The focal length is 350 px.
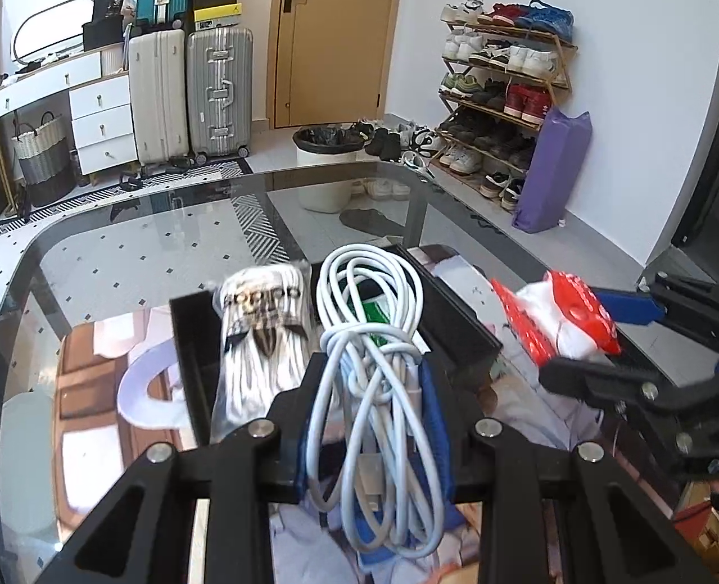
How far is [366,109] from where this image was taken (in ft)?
7.849

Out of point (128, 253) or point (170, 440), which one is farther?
point (128, 253)

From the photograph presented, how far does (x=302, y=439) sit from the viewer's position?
3.10 inches

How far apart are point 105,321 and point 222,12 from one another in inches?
70.16

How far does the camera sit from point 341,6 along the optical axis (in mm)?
1732

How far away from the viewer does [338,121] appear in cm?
236.3

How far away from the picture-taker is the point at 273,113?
209.6cm

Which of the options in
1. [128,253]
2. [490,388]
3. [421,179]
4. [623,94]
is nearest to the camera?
[490,388]

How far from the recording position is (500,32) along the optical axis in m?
1.138

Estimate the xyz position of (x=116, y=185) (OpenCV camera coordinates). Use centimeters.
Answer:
(-127.5, -53.1, 141.2)

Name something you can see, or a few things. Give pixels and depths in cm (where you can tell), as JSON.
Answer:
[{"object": "black box", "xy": [462, 327], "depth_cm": 21.8}, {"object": "shoe rack", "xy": [506, 85], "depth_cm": 133.6}, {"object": "bagged white cable", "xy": [261, 338]}, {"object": "glass table", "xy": [152, 247]}]

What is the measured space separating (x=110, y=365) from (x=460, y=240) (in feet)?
1.393

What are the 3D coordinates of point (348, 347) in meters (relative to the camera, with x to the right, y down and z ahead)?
(-0.004, 0.018, 0.110)

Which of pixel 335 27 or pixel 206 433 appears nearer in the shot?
pixel 206 433

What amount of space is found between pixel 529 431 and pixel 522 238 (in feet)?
4.224

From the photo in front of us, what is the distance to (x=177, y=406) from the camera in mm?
217

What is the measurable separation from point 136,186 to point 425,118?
184.8 centimetres

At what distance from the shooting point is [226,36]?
4.062 feet
